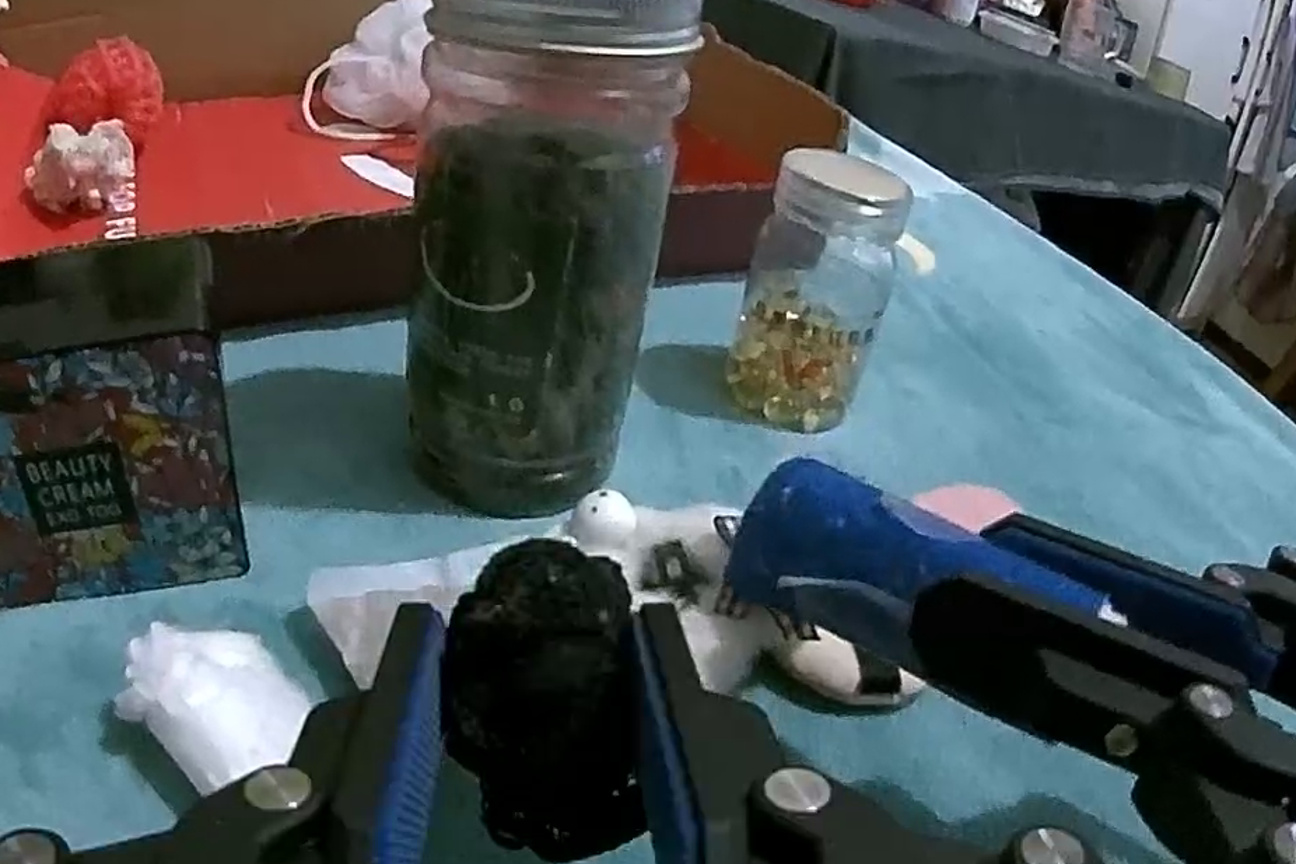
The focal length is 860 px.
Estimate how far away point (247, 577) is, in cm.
18.3
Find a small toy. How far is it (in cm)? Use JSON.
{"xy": [81, 165], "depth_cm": 28.8}
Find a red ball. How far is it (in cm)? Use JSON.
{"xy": [109, 88], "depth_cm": 33.5}
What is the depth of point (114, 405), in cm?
14.6
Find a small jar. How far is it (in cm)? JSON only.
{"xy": [816, 310], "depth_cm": 23.4}
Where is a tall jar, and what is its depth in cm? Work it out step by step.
Pixel: (550, 240)
Opposite edges: (418, 226), (659, 251)
Apparent span = √((659 − 418)² + (251 − 226)²) = 242 px
Actual span ≈ 5.2 cm
Distance = focal length × actual span ÷ apparent span = 860 × 5.2 ÷ 242 = 18.5 cm
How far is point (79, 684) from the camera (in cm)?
15.2
